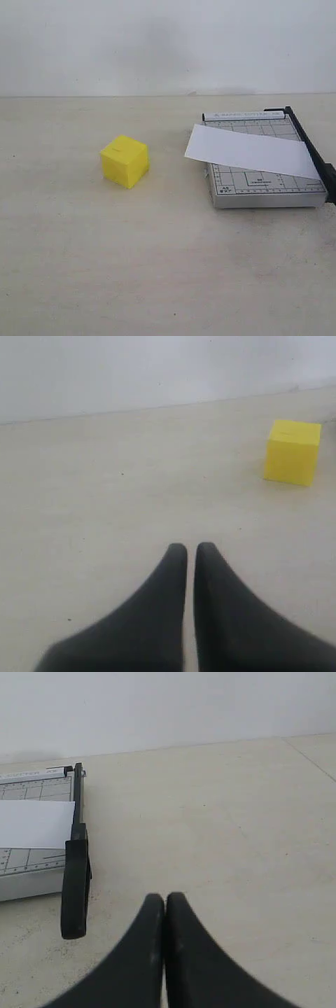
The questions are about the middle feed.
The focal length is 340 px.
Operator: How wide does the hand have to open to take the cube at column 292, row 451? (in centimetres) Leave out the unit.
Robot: 6.0
